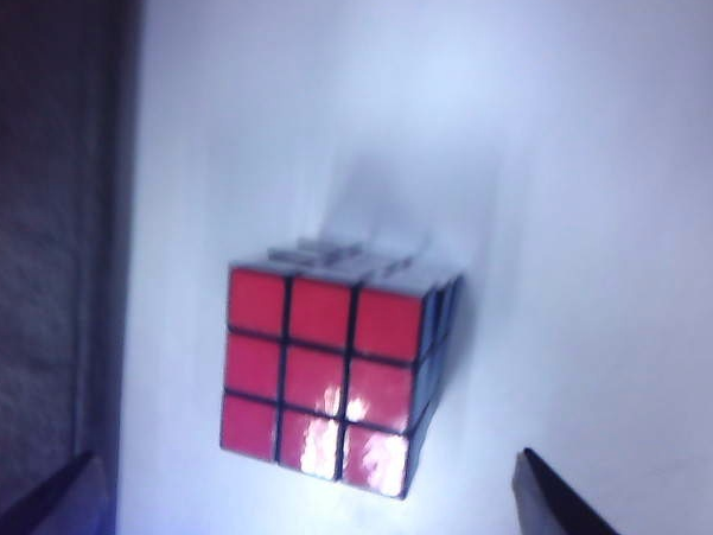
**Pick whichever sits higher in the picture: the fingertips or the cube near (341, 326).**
The cube near (341, 326).

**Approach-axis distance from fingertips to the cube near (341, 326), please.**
4.9 cm.

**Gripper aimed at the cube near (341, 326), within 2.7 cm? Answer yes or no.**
Yes.

